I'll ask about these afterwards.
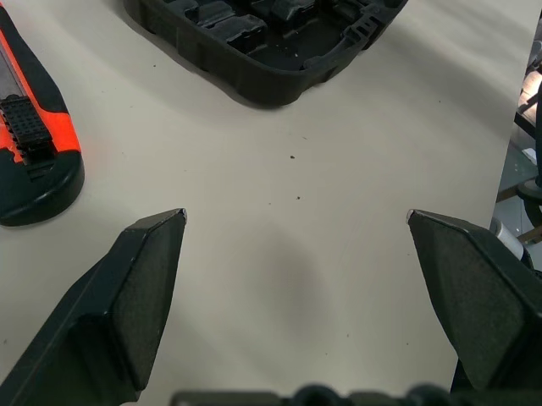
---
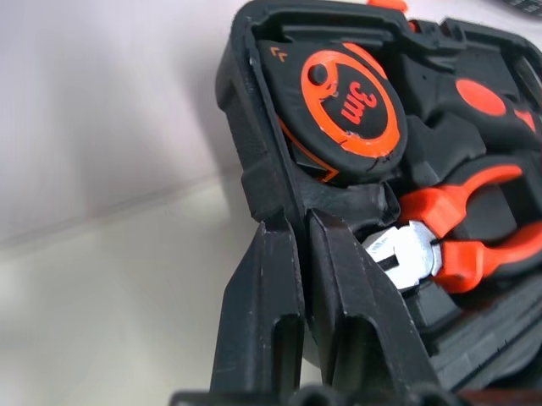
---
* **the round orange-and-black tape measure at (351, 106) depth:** 10.9cm
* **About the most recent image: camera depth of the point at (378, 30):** 13.5cm
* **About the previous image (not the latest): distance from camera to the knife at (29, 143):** 12.1cm
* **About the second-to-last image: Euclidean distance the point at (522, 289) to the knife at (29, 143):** 15.3cm
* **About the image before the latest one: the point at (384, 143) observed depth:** 20.1cm
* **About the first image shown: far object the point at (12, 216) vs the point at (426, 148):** the point at (426, 148)
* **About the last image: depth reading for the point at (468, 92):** 14.6cm
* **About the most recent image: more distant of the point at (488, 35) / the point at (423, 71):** the point at (488, 35)
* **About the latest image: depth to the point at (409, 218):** 11.9cm
